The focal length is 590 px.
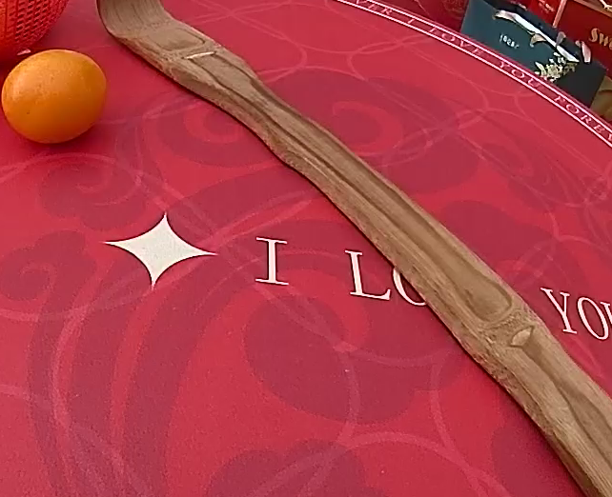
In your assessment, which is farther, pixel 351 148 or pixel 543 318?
pixel 351 148

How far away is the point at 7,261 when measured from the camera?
0.481ft

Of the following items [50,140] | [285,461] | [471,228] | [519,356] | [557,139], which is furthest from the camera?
[557,139]

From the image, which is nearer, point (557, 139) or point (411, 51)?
point (557, 139)

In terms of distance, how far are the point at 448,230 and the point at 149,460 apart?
0.117m

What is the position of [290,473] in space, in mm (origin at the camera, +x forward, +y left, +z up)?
(122, 2, -48)

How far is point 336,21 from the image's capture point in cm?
33.0

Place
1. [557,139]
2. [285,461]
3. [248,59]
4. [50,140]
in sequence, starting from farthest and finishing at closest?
[557,139], [248,59], [50,140], [285,461]

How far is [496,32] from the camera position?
1.143 meters

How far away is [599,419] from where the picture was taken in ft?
0.478

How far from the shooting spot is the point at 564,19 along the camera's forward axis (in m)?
1.187

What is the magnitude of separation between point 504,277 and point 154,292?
11.4 centimetres

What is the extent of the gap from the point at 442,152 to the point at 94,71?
0.138 metres

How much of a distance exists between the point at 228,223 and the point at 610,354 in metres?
0.134

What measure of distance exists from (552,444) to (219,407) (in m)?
0.089

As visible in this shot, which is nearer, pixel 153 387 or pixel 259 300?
pixel 153 387

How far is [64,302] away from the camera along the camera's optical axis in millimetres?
141

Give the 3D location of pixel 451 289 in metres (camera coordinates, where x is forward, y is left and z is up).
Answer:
(0.166, -0.042, -0.010)

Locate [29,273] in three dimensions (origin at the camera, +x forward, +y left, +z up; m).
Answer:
(0.145, 0.073, -0.005)

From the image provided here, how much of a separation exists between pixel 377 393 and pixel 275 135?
0.330 ft

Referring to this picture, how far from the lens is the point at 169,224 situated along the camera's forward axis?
171mm

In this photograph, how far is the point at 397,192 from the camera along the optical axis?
194 millimetres

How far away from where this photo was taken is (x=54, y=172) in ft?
0.584
